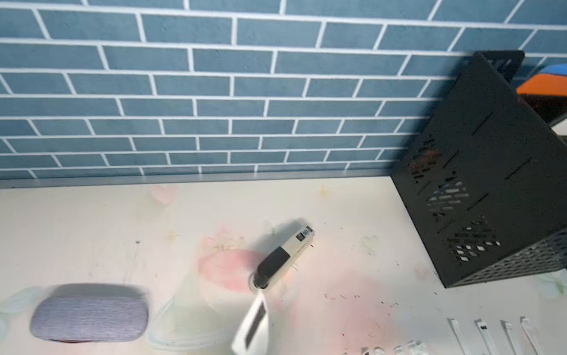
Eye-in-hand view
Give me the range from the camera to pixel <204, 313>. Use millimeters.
438 mm.
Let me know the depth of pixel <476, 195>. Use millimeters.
494 mm.
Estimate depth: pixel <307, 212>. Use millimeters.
593 mm.
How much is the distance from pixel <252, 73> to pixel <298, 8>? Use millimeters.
105 mm.
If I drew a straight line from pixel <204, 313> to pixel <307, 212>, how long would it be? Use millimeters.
272 mm.
